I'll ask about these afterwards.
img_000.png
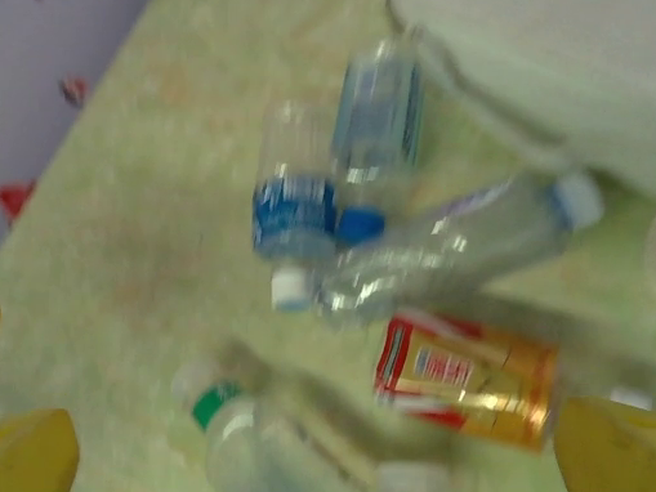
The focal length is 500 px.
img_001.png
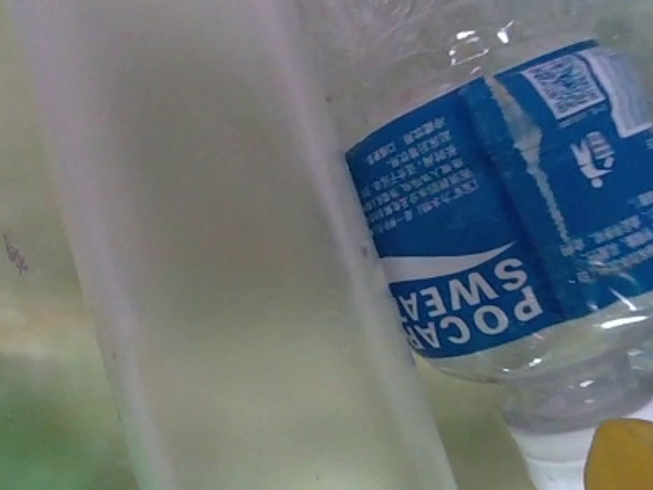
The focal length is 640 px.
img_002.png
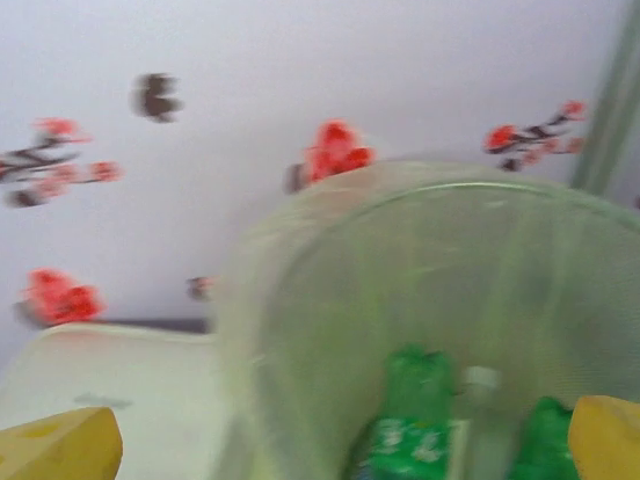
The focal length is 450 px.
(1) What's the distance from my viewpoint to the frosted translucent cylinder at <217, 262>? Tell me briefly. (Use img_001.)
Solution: 11.7cm, roughly.
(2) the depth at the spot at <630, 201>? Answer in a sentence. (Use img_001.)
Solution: The camera is 11.8cm from the spot at <630, 201>.
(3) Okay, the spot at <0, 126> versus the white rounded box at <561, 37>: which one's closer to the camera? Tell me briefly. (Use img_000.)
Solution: The white rounded box at <561, 37>.
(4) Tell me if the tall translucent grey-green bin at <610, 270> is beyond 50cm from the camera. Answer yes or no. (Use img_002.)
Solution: No.
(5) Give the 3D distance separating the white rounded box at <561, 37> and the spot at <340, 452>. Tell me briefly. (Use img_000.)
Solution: Around 28.3cm, point to point.
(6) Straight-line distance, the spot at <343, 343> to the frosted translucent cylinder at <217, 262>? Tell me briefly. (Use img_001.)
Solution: Around 2.7cm, point to point.
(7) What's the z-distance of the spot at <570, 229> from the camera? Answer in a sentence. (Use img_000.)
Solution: It's 29.7cm away.
